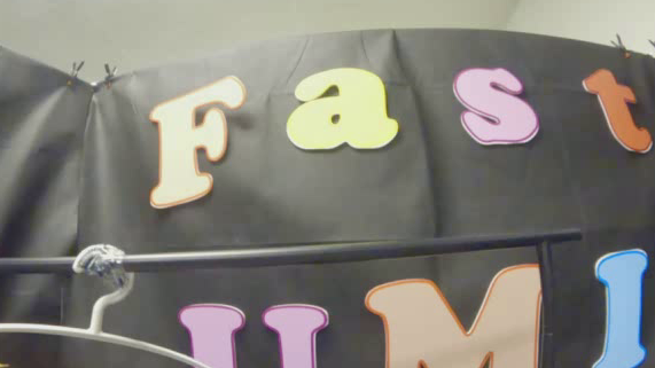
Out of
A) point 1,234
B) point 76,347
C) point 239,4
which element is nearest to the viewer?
point 1,234

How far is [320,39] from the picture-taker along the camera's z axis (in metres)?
0.95

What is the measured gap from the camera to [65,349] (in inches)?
24.57

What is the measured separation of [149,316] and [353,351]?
1.473 feet

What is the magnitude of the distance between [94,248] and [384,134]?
62.8 centimetres

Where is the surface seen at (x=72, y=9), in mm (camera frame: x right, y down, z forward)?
(-903, -823, 999)

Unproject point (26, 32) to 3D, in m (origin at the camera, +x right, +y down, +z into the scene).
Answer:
(-1.172, -0.806, 1.013)

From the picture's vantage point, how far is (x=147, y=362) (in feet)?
2.04

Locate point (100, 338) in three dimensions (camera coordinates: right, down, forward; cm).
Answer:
(-19.7, 14.9, 24.7)

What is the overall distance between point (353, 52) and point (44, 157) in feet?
2.84

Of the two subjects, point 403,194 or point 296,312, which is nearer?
point 296,312

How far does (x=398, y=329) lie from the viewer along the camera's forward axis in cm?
58.0

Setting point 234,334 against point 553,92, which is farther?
point 553,92

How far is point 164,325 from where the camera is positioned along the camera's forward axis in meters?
0.67

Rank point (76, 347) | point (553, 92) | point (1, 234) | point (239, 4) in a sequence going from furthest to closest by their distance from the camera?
point (239, 4) > point (553, 92) > point (76, 347) > point (1, 234)

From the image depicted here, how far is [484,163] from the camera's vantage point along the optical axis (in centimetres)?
73.2

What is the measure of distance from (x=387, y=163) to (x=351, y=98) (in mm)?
207

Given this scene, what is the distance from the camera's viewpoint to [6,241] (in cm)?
55.7

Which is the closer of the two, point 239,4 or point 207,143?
point 207,143

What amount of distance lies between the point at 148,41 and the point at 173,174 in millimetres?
660

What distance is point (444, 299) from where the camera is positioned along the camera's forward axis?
0.59m

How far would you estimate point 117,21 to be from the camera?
1.05m

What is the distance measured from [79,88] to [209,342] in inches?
38.70
